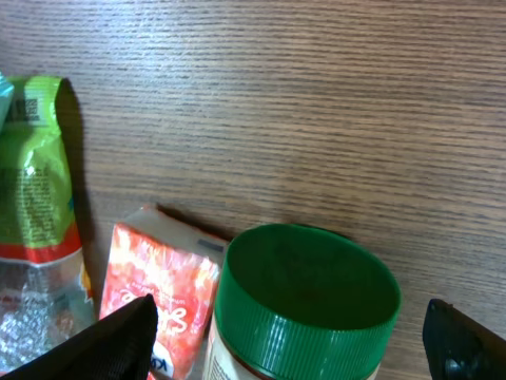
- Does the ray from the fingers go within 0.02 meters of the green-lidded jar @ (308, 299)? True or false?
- true
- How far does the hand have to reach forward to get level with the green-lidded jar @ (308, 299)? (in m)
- Around 0.010 meters to go.
